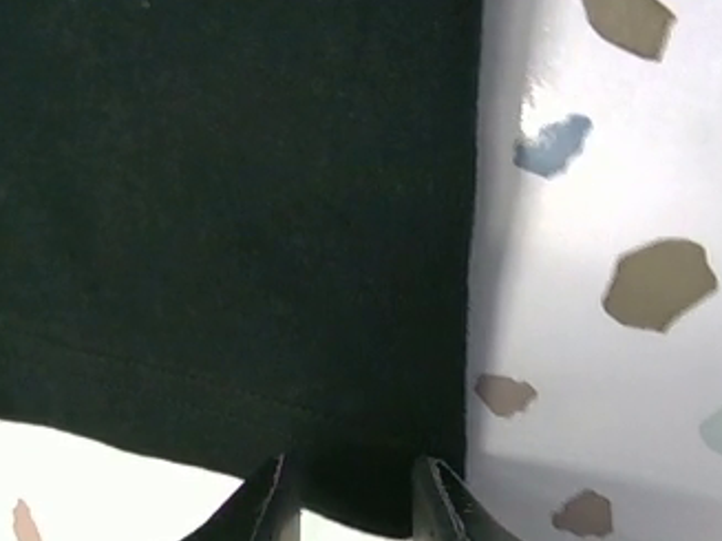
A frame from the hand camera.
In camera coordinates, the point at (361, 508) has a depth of 15.9 centimetres.
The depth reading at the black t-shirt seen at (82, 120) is 16.1 centimetres.
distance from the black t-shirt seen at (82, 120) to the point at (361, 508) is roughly 8.7 centimetres
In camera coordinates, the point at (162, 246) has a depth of 16.1 centimetres.
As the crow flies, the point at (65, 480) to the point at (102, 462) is 1.7 centimetres.
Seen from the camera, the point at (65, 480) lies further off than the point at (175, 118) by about 5.6 centimetres.
